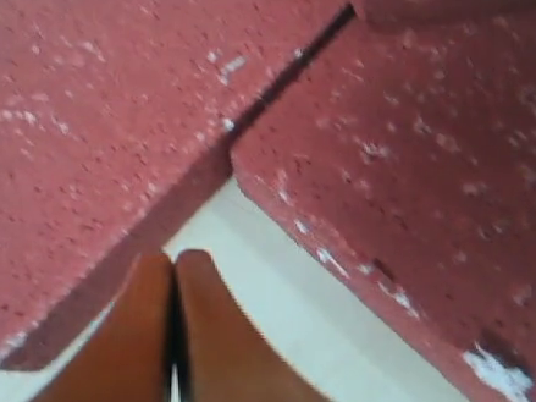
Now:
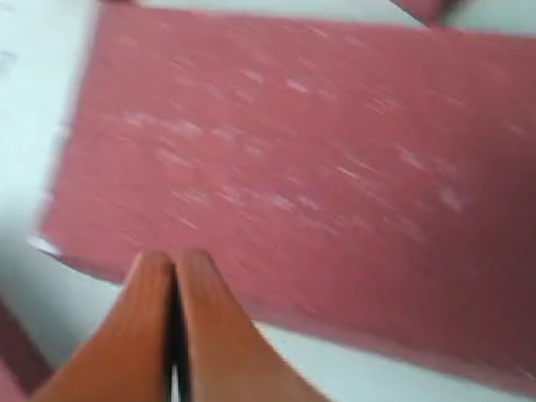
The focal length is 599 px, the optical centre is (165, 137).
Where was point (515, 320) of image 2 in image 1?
out of view
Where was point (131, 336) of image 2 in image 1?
on the gripper
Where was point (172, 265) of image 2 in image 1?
on the gripper
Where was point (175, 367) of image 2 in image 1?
on the gripper
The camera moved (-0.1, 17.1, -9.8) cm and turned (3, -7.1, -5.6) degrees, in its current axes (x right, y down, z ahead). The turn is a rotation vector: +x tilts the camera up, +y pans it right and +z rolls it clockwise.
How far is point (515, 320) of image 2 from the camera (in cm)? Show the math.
In image 1: out of view, so can't triangulate
Estimated depth: about 18.9 cm
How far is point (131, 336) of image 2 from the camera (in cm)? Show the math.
In image 1: it moves with the camera, so can't triangulate
Estimated depth: about 8.4 cm
